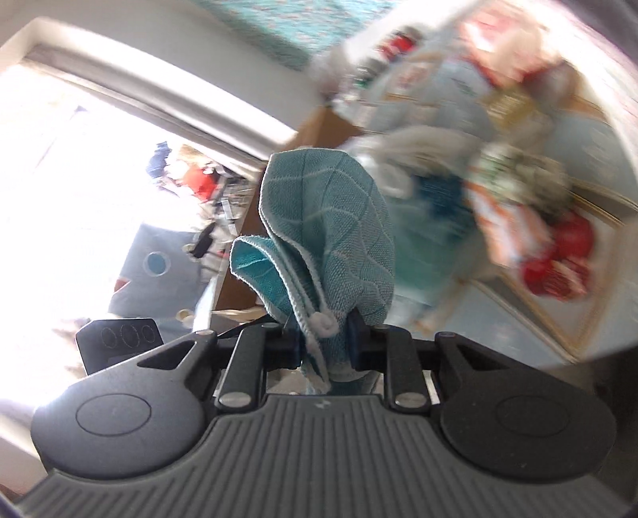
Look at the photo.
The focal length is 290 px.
| point (x=114, y=227) z distance from camera | 2.4 metres |
| distance camera to point (x=365, y=79) | 1.8 metres |
| depth order point (x=280, y=34) vs point (x=163, y=250) - farther | point (x=163, y=250) |
| point (x=121, y=218) depth | 2.5 metres |
